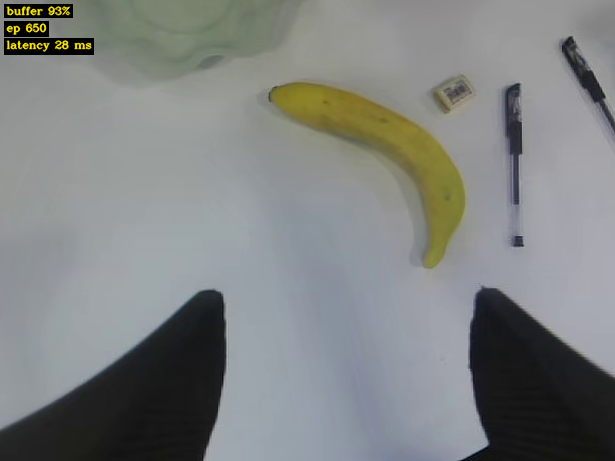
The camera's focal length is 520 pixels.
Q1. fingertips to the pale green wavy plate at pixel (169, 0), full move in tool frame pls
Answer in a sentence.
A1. The hand-frame displacement from the fingertips to the pale green wavy plate at pixel (169, 0) is 15.3 centimeters left, 6.2 centimeters up and 38.3 centimeters forward.

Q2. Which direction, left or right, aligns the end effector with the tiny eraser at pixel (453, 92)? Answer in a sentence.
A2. Relative to my fingers, the tiny eraser at pixel (453, 92) is on my right.

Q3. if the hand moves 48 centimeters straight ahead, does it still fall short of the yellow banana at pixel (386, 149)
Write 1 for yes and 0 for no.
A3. 0

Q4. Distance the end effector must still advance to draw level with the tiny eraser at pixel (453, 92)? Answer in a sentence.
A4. Moving straight along its axis, the tool tip reaches the level of the tiny eraser at pixel (453, 92) after 35.9 centimeters.

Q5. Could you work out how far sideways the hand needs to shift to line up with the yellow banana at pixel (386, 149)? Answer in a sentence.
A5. The lateral shift required before the jaws line up with the yellow banana at pixel (386, 149) is 3.3 centimeters right.

